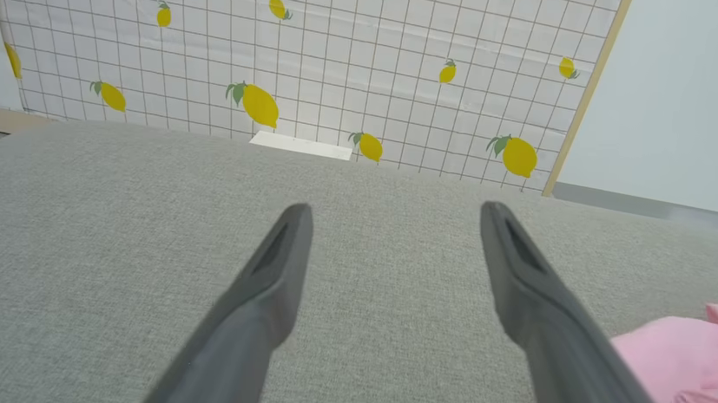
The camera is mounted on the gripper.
which one closer to camera, the point at (494, 22) or the point at (677, 208)? Answer in a sentence. Answer: The nearer one is the point at (494, 22).
I'm checking: the point at (681, 187) further than 80 inches from the camera? Answer: no
How far off is the point at (147, 204) from whoever took this picture? Answer in a sentence. Answer: I'd say 12.8 inches.
What's the distance to the point at (206, 82) from the camera position? Answer in a sentence. Answer: It's 36.5 inches away.
Distance of the point at (464, 223) from camera < 6.5 inches? Answer: no
From this vantage point, how far off is the point at (368, 293)? Tell me briefly. Answer: Estimated at 10.7 inches.
